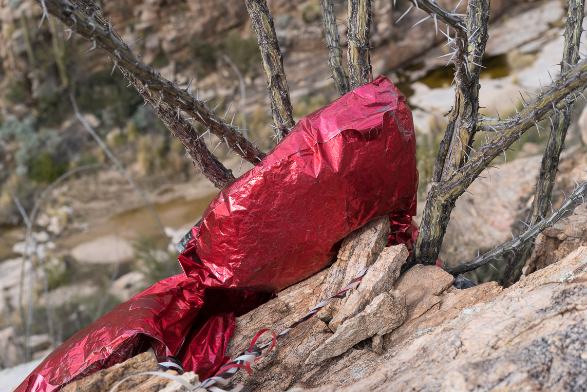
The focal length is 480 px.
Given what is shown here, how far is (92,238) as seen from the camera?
7353mm

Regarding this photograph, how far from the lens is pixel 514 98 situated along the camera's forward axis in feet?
22.3

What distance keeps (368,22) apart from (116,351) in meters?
1.63

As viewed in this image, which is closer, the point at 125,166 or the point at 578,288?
the point at 578,288

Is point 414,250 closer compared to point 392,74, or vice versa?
point 414,250

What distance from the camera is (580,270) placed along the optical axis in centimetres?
152

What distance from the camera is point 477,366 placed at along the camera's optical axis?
1135mm

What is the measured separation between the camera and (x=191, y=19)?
940 cm

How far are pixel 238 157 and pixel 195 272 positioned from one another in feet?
21.0

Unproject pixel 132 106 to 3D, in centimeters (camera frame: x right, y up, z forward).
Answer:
(-308, 172, 946)

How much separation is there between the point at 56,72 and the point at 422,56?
275 inches

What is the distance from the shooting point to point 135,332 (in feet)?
5.20

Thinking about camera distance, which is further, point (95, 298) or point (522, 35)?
point (522, 35)

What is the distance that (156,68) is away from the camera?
9.06m

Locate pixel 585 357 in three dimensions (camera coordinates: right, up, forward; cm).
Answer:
(72, -40, 113)

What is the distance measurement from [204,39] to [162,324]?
8686 millimetres

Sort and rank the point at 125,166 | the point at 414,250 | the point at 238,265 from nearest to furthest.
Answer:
the point at 238,265 < the point at 414,250 < the point at 125,166

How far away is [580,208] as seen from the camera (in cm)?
213

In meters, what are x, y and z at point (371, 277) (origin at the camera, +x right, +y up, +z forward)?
(0.29, -0.30, 1.73)

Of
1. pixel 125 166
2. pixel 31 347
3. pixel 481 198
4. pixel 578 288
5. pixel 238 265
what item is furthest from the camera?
pixel 125 166

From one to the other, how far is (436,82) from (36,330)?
22.9ft

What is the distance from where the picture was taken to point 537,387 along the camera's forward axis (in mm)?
1065

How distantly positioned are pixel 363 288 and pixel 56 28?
9.64 m
